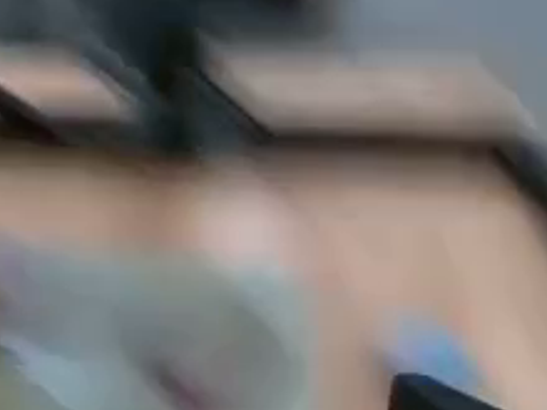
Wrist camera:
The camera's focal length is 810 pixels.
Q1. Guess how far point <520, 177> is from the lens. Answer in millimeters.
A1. 848

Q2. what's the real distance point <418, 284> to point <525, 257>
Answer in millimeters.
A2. 109

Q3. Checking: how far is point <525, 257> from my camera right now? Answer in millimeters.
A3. 764

